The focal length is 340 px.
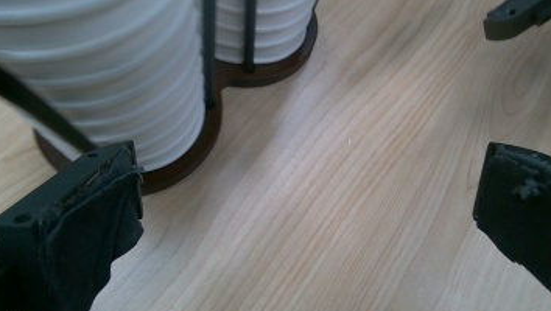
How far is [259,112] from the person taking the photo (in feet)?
0.73

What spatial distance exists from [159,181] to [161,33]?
0.09 metres

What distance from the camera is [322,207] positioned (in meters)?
0.20

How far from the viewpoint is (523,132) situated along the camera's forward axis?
247mm

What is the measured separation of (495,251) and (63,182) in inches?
9.09

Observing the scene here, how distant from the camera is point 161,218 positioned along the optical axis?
0.610 feet

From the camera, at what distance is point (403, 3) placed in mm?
287

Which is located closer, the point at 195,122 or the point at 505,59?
the point at 195,122

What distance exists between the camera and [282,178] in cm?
20.6

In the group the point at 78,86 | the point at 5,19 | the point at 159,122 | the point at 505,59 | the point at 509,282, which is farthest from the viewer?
the point at 505,59

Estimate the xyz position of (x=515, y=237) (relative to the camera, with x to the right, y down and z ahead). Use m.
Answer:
(0.056, 0.019, 0.079)

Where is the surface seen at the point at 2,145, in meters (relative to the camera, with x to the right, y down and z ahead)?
(-0.156, -0.006, 0.190)

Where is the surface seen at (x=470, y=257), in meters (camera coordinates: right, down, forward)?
(0.116, 0.061, 0.202)

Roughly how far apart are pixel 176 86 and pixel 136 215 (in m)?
0.07

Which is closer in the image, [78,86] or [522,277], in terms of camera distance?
[78,86]

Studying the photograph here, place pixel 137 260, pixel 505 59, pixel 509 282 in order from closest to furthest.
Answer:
pixel 137 260 < pixel 509 282 < pixel 505 59

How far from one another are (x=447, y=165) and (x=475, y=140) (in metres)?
0.03

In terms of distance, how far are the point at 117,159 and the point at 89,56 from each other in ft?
0.12

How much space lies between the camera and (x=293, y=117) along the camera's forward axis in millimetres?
224

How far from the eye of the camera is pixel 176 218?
18.7 cm

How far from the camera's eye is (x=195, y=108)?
173 millimetres

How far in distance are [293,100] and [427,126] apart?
0.10 m

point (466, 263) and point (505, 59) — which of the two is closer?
point (466, 263)
